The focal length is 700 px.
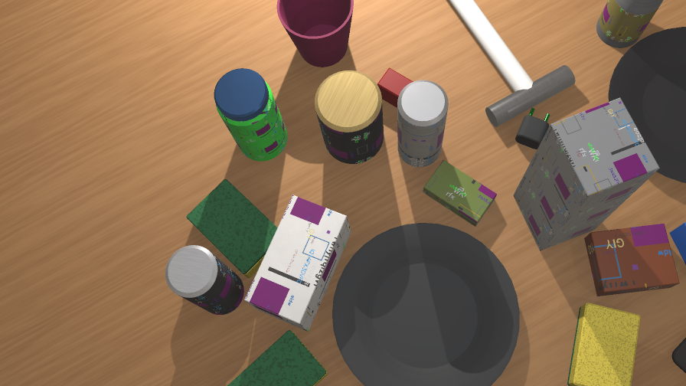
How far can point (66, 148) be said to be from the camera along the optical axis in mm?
889

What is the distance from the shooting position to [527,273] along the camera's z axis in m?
0.798

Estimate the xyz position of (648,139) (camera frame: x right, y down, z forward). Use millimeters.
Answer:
(362, -63, 825)

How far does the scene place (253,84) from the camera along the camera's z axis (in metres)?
0.745

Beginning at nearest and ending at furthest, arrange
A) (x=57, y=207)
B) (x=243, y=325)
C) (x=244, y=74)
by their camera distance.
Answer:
(x=244, y=74), (x=243, y=325), (x=57, y=207)

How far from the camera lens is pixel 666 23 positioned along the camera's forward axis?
87.9cm

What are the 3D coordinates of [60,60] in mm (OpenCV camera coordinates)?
(-376, -176, 929)

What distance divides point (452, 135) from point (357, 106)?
0.157m

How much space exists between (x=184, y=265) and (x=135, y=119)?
284 millimetres

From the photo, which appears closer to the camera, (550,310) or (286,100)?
(550,310)

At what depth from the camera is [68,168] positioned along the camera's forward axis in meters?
0.881

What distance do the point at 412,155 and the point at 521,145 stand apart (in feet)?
0.462

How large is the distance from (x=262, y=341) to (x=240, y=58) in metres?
0.365

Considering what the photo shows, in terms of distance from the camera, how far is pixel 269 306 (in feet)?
2.407

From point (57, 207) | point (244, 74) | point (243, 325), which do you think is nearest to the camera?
point (244, 74)

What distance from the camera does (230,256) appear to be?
79.7cm

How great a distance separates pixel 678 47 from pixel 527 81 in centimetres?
19.4

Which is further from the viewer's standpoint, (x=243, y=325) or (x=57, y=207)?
(x=57, y=207)

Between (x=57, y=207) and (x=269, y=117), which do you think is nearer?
(x=269, y=117)

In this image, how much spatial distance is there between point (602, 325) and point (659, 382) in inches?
3.54

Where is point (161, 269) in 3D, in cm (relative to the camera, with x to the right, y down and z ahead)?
(-21.7, 9.2, 83.2)

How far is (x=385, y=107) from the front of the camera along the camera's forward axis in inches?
34.37

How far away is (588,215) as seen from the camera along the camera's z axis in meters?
0.696
